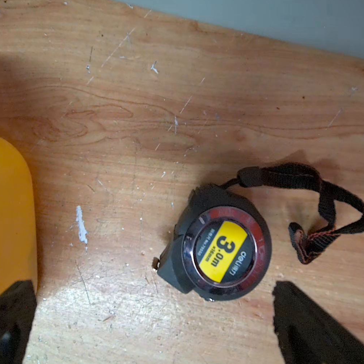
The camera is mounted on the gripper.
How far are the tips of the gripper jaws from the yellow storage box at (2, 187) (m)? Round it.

About 0.12 m

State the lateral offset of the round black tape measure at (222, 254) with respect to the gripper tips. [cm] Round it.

Right: 4 cm

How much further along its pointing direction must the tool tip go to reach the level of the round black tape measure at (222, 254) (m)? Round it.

About 0.04 m

